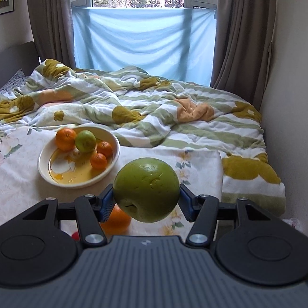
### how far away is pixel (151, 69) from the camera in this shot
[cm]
143.5 centimeters.

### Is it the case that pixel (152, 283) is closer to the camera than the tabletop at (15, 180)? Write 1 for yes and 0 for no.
1

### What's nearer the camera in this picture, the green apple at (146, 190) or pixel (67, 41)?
The green apple at (146, 190).

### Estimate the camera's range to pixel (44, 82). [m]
0.997 meters.

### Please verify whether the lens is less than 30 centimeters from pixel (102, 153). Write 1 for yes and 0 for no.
0

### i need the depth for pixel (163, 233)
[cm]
28.3 centimeters.

